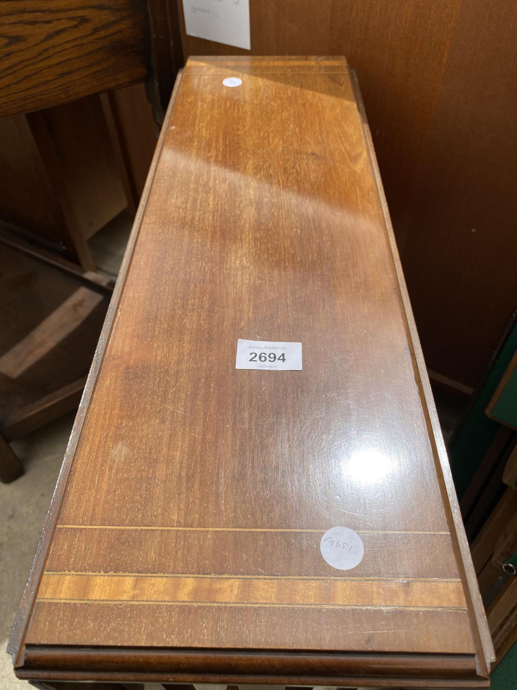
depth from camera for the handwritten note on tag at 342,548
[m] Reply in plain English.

In this image, the depth of the handwritten note on tag at 342,548 is roughly 0.351 meters.

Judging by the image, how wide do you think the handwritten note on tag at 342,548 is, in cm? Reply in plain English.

The true width of the handwritten note on tag at 342,548 is 1.9 centimeters.

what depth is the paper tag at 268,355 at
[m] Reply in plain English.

From the lens, the paper tag at 268,355 is about 0.415 meters away.

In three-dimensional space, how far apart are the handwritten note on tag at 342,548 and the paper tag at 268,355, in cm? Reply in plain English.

The handwritten note on tag at 342,548 and the paper tag at 268,355 are 11.3 centimeters apart.

